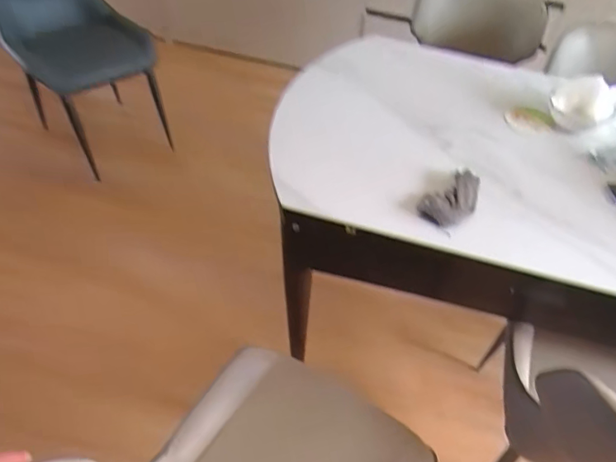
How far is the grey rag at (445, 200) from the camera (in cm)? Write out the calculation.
Opposite edges: (421, 217), (478, 177)
True span ≈ 14.6 cm
Span in the image = √((478 − 421)² + (217 − 177)²) = 70 px
Focal length ≈ 440 px
Distance from the camera = focal length × true span / span in the image = 440 × 14.6 / 70 = 91.8 cm
